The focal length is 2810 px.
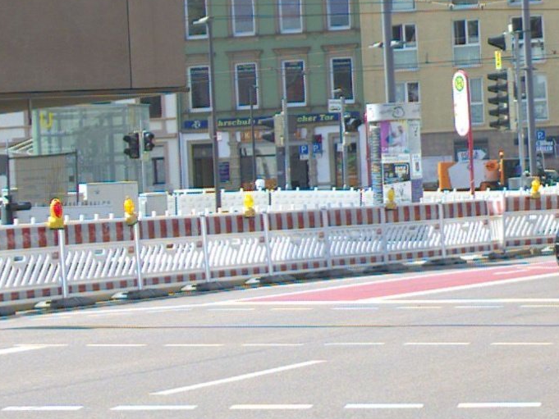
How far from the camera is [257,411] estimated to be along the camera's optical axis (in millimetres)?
17214

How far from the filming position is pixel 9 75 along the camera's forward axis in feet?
147

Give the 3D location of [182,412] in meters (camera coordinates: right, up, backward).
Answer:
(-0.59, -1.23, -17.23)

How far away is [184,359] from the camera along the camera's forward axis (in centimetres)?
2197

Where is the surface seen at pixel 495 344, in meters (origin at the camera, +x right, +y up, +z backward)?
(1.74, -1.08, -22.65)

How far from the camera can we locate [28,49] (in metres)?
44.7

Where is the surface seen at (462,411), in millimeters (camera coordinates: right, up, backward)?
(1103, -1209, -16976)

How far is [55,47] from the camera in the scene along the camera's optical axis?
148 feet

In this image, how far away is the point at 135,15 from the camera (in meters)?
45.7

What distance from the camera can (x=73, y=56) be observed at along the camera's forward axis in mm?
45219

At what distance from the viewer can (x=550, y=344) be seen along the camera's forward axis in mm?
22479

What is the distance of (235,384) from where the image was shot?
1927cm
